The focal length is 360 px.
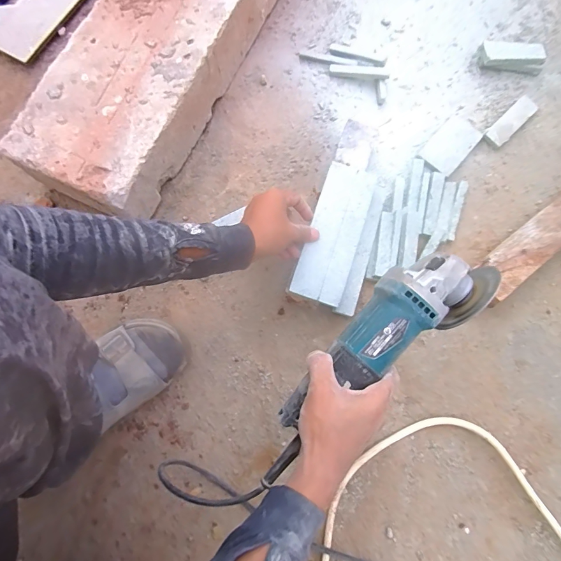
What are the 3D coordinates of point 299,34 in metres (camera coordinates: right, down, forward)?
(0.033, -0.437, 0.643)

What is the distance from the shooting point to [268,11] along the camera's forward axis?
24.86 inches

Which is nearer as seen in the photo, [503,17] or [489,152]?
[489,152]

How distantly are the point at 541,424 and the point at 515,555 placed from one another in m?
0.16

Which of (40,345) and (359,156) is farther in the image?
(359,156)

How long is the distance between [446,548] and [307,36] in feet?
2.64

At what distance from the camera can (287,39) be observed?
640 mm

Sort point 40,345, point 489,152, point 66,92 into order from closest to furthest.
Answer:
1. point 40,345
2. point 66,92
3. point 489,152

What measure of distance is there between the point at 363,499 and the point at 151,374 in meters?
0.32

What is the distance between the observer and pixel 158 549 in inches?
18.41

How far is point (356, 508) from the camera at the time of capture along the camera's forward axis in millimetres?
465

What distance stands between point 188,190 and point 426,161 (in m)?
0.38

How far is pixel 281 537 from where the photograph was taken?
0.28 meters

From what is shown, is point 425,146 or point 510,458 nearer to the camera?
point 510,458

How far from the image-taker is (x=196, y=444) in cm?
49.4

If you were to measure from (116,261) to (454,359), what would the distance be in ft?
1.47

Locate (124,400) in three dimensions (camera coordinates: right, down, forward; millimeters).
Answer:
(-196, 151, 457)

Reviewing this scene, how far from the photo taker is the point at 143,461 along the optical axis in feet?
1.60

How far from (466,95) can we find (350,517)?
26.25 inches

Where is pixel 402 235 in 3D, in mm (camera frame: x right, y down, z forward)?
(177, -65, 527)

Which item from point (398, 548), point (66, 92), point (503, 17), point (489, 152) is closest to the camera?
point (398, 548)

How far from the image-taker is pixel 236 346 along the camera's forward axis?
1.705 feet

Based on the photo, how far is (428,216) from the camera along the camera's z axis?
541 mm
